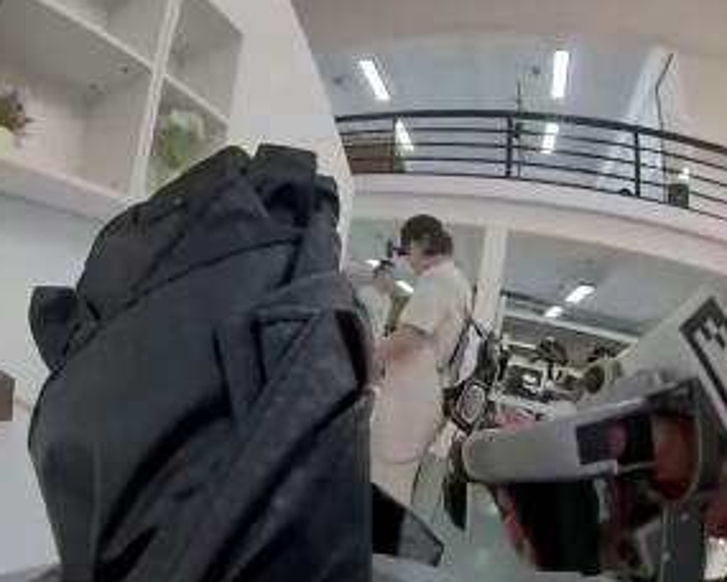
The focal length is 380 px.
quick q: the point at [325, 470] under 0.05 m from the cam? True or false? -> False.
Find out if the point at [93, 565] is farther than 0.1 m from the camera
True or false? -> False.
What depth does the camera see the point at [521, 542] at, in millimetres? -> I'd estimate 201 mm.
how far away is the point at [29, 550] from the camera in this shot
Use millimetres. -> That's 244 mm.
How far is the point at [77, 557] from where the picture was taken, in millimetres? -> It's about 55 mm away.
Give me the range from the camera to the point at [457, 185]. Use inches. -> Close to 163.0 in.
